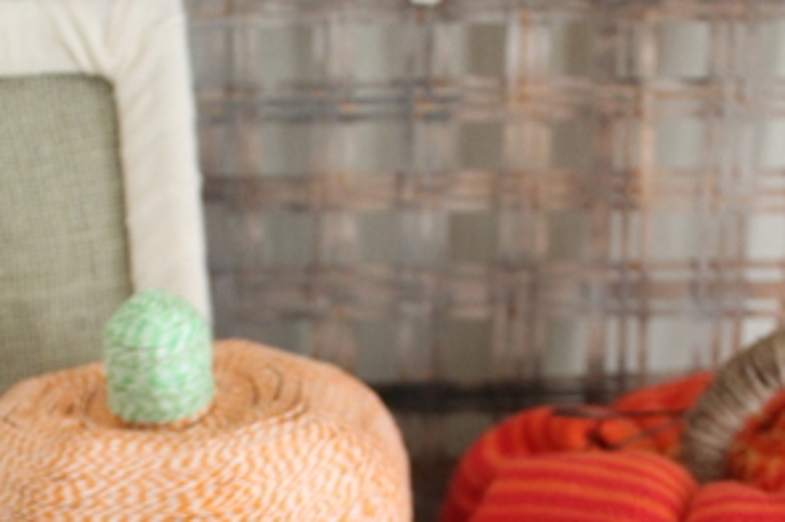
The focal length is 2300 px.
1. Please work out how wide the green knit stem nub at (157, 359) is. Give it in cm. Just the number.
3.2
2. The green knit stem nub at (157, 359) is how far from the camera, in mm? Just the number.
678
